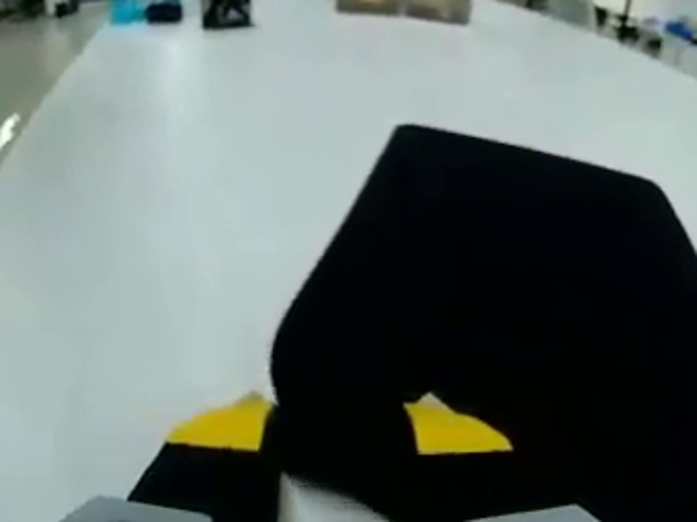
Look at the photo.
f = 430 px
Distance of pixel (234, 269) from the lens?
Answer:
Its depth is about 178 millimetres.
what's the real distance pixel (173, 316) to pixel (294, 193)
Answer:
Just about 97 millimetres.
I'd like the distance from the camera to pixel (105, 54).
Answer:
Pixel (105, 54) sits about 462 millimetres away.
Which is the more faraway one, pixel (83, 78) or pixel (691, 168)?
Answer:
Pixel (83, 78), it's more distant.
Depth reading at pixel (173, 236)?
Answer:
The camera is 192 millimetres from pixel (173, 236).
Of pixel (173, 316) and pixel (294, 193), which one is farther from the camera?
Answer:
The farther one is pixel (294, 193).
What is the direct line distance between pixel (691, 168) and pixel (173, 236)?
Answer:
Estimated: 407 millimetres.
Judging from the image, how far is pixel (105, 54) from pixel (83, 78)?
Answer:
roughly 114 millimetres
